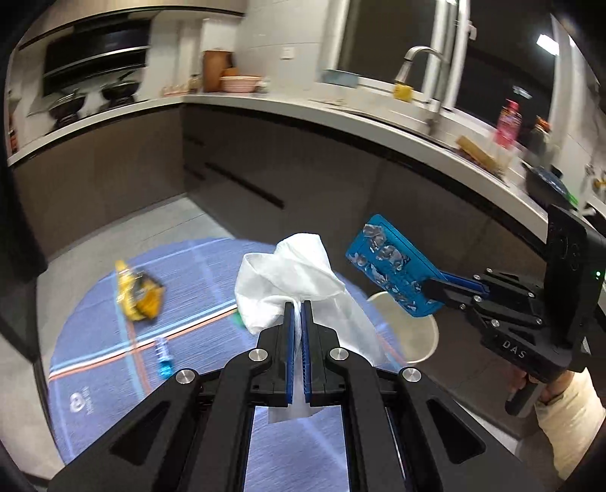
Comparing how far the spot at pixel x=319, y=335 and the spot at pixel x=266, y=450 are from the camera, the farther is the spot at pixel x=266, y=450.
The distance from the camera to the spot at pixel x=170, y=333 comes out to 285 millimetres.
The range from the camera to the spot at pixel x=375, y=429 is 46 millimetres.
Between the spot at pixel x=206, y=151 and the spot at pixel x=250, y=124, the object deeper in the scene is the spot at pixel x=206, y=151.
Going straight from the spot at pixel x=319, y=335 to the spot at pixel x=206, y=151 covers 1373 millimetres.
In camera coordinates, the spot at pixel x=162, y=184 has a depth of 1431 millimetres.
